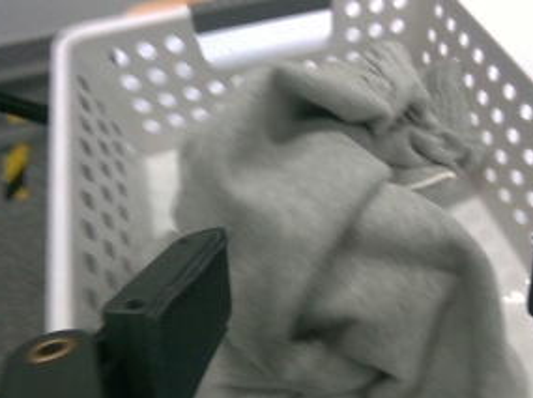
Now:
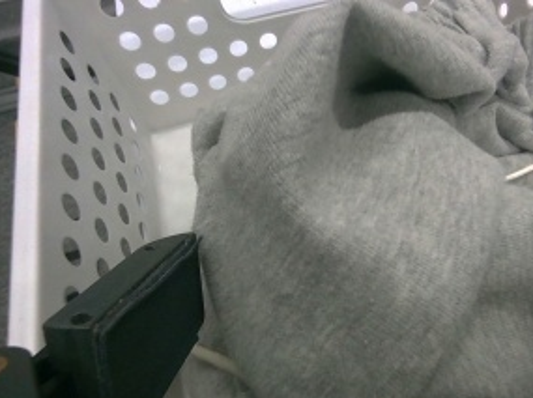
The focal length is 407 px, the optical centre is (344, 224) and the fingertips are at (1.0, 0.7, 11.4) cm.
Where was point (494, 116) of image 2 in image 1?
[407, 136]
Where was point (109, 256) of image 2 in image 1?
[116, 242]
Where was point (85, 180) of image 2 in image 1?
[97, 184]
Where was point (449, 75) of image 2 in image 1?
[353, 107]
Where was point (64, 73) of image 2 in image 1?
[82, 107]
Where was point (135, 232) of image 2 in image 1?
[133, 229]
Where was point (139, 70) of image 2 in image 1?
[136, 105]
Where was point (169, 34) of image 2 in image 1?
[161, 78]
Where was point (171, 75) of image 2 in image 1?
[162, 109]
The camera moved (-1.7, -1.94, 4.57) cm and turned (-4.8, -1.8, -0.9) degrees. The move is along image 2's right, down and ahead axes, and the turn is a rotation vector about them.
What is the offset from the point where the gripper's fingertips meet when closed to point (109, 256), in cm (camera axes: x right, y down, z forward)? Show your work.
Same point in image 1: (116, 242)
Lens distortion: small
Corrected for the turn = (116, 242) rotated by (4.8, 1.8, 0.9) degrees = (132, 204)
Parallax in y = 204 - 256 = -52 px
Pixels from centre = 204 - 224 = -20 px
Depth = (focal length · move down - pixels from centre · move ahead) / parallax = (407 · (-1.94) - (-20) · 4.57) / (-52) = (-789.58 - (-91.4)) / (-52) = -698.18 / (-52) = 13.4 cm
Right of the camera = (x - centre x) · depth / focal length = (109 - 344) · 13.4 / 407 = -7.7 cm
Down from the camera = (y - centre y) · depth / focal length = (256 - 224) · 13.4 / 407 = 1.1 cm
Offset = (right, down, depth) - fingertips = (-7.7, 1.1, 13.4) - (1.0, 0.7, 11.4) = (-8.7, 0.4, 2.0) cm
Between the fingers? no
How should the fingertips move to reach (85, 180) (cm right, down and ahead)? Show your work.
Same point in image 1: (97, 184)
Lens distortion: small
Corrected for the turn = (97, 184) rotated by (4.8, 1.8, 0.9) degrees = (112, 146)
Parallax in y = 146 - 180 = -34 px
Pixels from centre = 146 - 224 = -78 px
Depth = (focal length · move down - pixels from centre · move ahead) / parallax = (407 · (-1.94) - (-78) · 4.57) / (-34) = (-789.58 - (-356.46)) / (-34) = -433.12 / (-34) = 12.7 cm
Right of the camera = (x - centre x) · depth / focal length = (85 - 344) · 12.7 / 407 = -8.1 cm
Down from the camera = (y - centre y) · depth / focal length = (180 - 224) · 12.7 / 407 = -1.4 cm
Offset = (right, down, depth) - fingertips = (-8.1, -1.4, 12.7) - (1.0, 0.7, 11.4) = (-9.1, -2.1, 1.3) cm
Between the fingers? no
